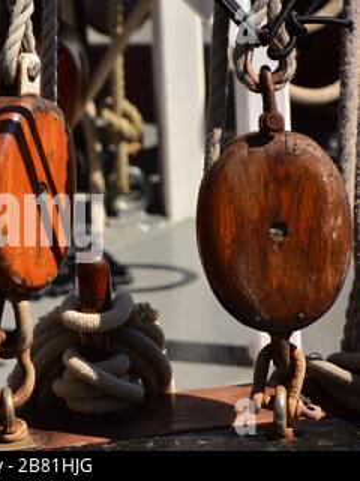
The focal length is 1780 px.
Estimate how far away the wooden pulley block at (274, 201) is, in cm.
181.9
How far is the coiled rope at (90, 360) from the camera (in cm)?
201.9
